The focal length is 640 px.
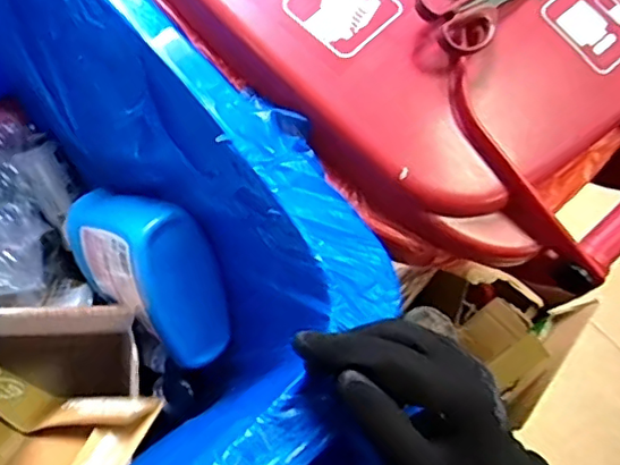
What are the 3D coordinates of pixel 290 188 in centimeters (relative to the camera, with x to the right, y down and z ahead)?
(-1.6, -3.3, 48.2)

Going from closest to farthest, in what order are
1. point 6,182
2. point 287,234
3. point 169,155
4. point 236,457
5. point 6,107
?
point 236,457 < point 287,234 < point 169,155 < point 6,182 < point 6,107

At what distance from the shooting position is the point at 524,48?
0.53m

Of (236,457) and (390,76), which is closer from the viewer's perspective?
(236,457)

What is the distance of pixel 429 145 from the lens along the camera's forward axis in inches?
19.63

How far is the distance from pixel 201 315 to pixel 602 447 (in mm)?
1273

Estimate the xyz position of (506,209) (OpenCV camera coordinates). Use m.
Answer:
(0.140, -0.018, 0.510)

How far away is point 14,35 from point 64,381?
1.196ft

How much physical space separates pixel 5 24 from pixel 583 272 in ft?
1.89

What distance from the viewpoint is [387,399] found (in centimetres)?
38.1

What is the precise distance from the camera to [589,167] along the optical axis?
0.57 m

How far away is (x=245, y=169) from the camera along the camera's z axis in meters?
0.49

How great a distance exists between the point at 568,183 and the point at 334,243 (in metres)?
0.21

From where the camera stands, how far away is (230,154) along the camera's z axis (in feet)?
1.60

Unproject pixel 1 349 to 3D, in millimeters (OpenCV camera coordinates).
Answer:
(-294, 114, 572)

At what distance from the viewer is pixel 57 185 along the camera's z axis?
79.1 cm

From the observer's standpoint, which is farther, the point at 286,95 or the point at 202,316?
the point at 202,316

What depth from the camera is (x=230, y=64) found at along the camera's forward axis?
527 millimetres

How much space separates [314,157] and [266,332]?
6.47 inches

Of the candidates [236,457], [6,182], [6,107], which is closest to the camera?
[236,457]

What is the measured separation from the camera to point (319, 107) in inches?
19.40

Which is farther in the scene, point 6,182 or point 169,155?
point 6,182

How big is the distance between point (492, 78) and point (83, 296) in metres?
0.54
